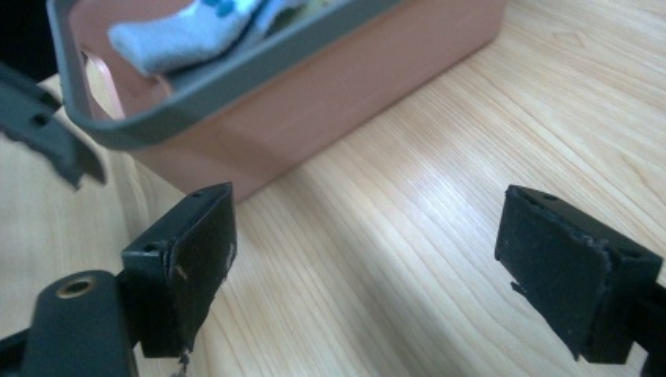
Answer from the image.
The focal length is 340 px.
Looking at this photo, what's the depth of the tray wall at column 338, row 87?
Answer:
184 millimeters
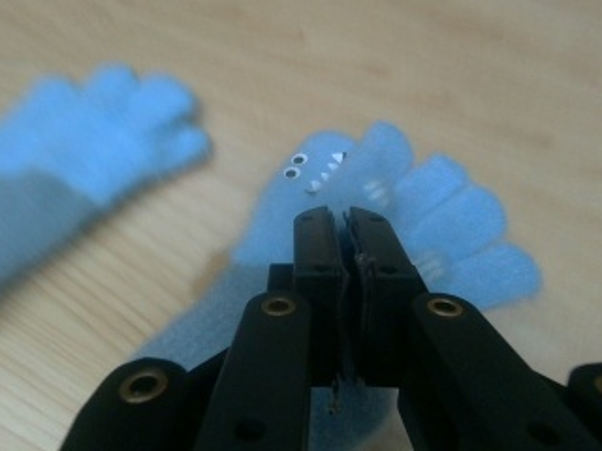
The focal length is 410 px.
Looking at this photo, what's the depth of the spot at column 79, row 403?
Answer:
133 millimeters
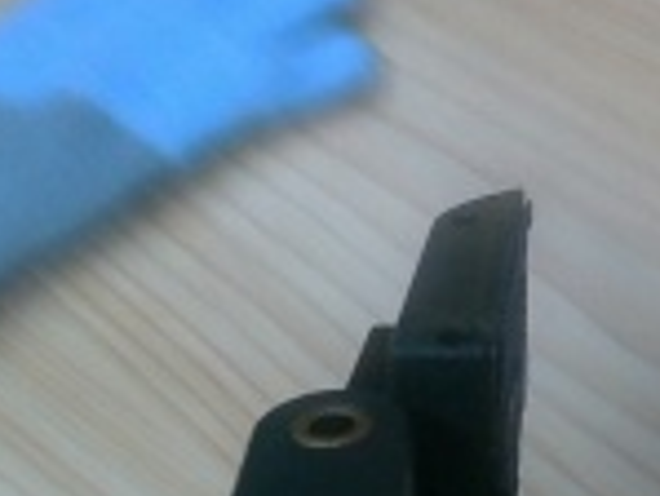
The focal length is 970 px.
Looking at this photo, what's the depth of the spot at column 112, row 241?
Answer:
225 millimeters
